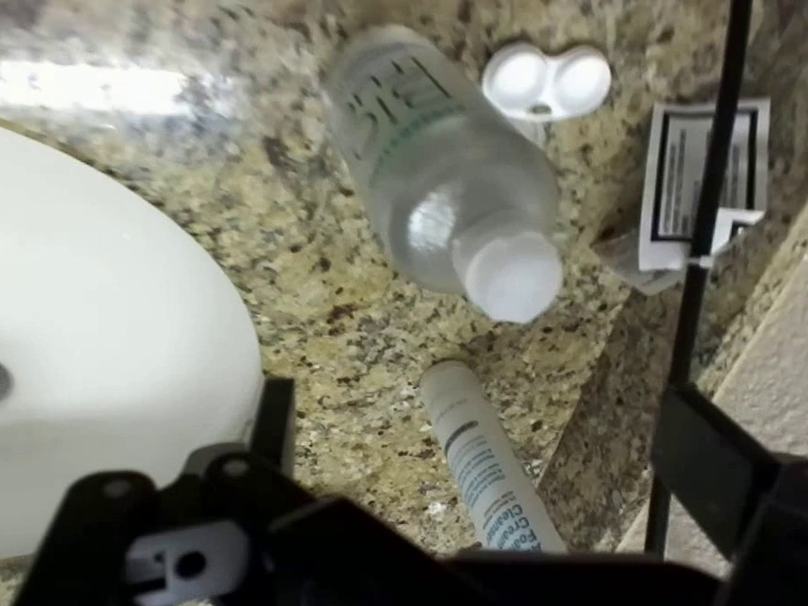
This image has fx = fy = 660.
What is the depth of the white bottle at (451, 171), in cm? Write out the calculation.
Real size ~ 5.5 cm
Endpoints: (381, 241), (505, 119)
Size in pixels = sqrt((505 - 381)**2 + (241 - 119)**2) = 174 px
Depth = focal length * real size / size in pixels = 660 * 5.5 / 174 = 20.9 cm
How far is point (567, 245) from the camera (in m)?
0.386
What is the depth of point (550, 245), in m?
0.182
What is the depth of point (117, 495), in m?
0.104
